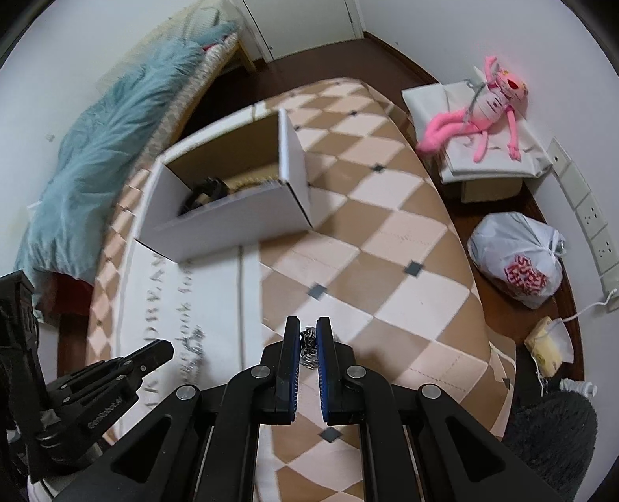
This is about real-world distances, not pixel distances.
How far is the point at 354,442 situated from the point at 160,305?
10.00 inches

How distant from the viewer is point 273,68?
1.596 m

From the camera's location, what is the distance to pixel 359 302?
18.7 cm

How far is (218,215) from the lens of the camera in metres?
0.196

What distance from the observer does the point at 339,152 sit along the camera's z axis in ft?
0.875

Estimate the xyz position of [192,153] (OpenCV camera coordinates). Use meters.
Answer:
(-0.144, -0.122, 0.259)

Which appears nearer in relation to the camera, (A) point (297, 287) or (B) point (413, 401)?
(B) point (413, 401)

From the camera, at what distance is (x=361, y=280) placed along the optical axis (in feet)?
0.638

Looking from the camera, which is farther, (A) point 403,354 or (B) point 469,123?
(B) point 469,123

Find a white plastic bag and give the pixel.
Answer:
[518,262]

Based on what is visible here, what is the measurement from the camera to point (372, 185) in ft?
0.763

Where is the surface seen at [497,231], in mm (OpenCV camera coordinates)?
(472, -56, 476)

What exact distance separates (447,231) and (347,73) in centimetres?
150.6

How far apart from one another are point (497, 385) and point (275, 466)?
18.9cm

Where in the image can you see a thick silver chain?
[308,345]

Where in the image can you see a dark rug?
[553,435]

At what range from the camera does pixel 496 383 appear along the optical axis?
12.0 centimetres

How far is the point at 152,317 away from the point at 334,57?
6.485 feet

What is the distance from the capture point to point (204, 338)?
8.40 inches

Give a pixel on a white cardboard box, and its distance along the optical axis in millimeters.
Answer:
(238,215), 200 millimeters

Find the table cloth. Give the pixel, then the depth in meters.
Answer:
[368, 247], 0.205 meters

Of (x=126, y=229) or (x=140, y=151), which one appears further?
(x=140, y=151)

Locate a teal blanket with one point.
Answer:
(112, 140)
